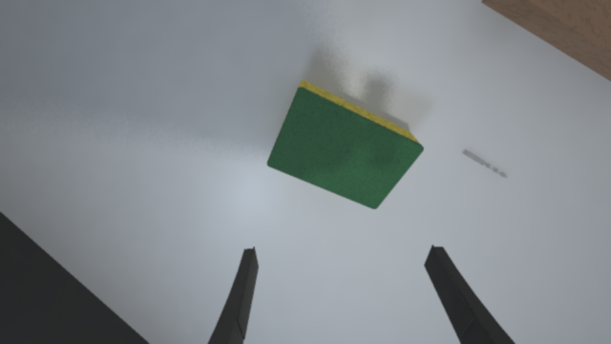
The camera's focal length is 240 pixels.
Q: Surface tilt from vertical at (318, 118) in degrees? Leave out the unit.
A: 90
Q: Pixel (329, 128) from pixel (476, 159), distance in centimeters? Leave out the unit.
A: 13.8
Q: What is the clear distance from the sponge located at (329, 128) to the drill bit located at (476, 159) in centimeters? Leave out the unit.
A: 5.1
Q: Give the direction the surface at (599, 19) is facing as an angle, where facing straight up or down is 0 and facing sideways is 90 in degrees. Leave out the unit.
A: 42
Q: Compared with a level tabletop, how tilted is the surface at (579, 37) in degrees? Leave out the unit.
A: 88
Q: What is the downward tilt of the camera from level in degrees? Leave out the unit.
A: 59
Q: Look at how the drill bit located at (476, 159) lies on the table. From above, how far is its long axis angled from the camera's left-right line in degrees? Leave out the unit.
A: 28
